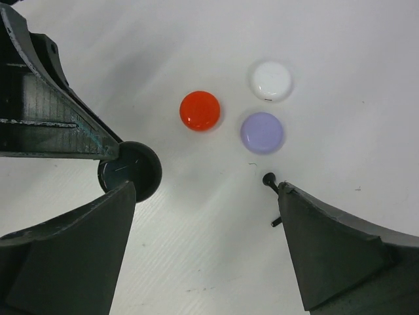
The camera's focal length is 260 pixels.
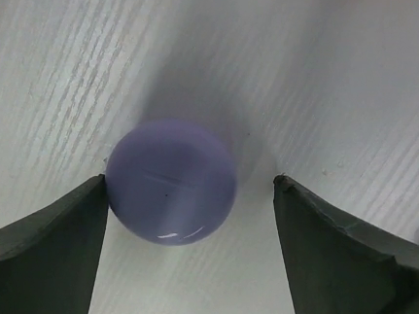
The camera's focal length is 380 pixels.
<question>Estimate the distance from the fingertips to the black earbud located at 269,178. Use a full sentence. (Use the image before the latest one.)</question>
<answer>The distance separating the black earbud located at 269,178 from the fingertips is 161 millimetres.</answer>
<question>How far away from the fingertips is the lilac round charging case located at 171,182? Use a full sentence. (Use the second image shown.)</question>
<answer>The gap from the gripper tips to the lilac round charging case located at 171,182 is around 16 millimetres.</answer>
